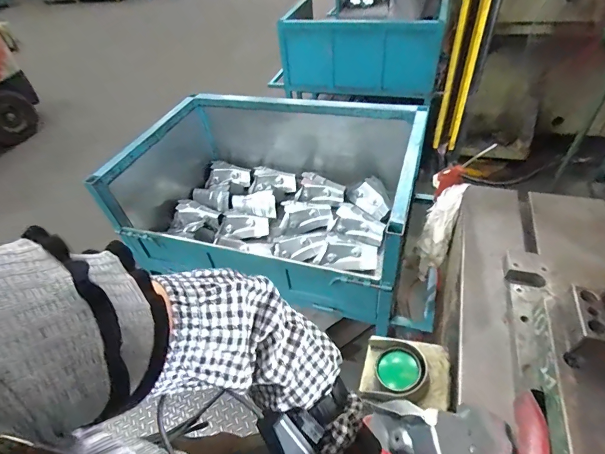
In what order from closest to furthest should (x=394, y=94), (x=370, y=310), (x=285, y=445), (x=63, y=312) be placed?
(x=63, y=312)
(x=285, y=445)
(x=370, y=310)
(x=394, y=94)

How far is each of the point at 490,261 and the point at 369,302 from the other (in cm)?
41.7

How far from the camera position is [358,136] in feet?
4.74

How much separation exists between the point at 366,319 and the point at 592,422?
29.22 inches

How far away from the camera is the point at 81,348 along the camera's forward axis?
0.538 feet

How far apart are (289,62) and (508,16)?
1.41m

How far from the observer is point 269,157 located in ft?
5.30

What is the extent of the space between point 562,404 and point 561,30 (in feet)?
7.38

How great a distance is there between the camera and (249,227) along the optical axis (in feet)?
4.49

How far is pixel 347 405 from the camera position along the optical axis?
0.35 meters

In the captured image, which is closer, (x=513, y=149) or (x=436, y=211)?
(x=436, y=211)

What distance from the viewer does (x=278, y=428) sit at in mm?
306

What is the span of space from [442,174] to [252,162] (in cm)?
101.6

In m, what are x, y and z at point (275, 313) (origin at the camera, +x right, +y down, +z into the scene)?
(-0.024, 0.076, 0.306)

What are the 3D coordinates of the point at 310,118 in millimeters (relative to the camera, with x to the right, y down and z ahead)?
(33, -440, 1402)

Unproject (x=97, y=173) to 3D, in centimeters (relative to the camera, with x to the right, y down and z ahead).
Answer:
(-65.1, -17.1, 109.5)

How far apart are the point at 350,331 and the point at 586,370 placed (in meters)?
1.24

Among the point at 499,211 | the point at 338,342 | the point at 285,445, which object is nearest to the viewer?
the point at 285,445

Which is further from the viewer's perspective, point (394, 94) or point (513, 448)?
point (394, 94)

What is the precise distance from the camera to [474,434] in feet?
1.34

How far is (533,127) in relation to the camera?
89.29 inches

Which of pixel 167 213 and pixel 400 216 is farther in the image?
pixel 167 213

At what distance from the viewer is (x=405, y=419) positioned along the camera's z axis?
1.389ft
